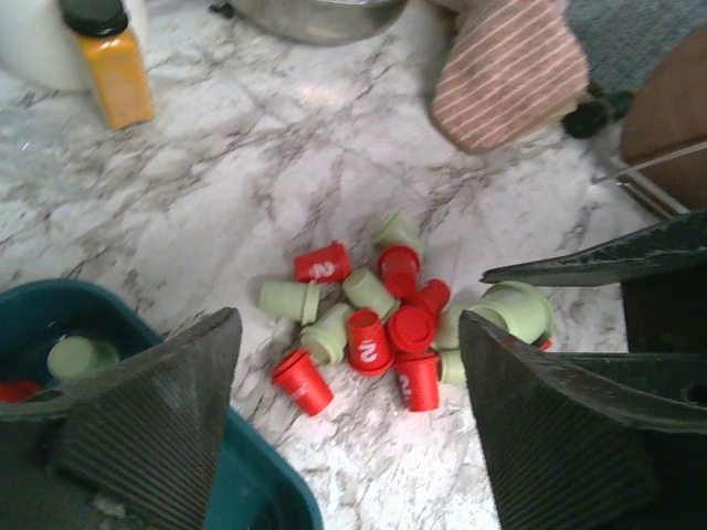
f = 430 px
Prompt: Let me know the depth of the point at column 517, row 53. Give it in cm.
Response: 44.4 centimetres or so.

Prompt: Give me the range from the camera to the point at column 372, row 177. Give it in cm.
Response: I'd estimate 42.9 centimetres.

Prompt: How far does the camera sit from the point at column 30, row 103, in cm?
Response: 37.1 centimetres from the camera.

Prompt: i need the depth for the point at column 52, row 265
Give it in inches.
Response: 12.6 inches from the camera.

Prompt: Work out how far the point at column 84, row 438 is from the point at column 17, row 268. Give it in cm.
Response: My estimate is 32.6 centimetres.

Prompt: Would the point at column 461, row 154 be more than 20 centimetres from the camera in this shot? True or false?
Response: True

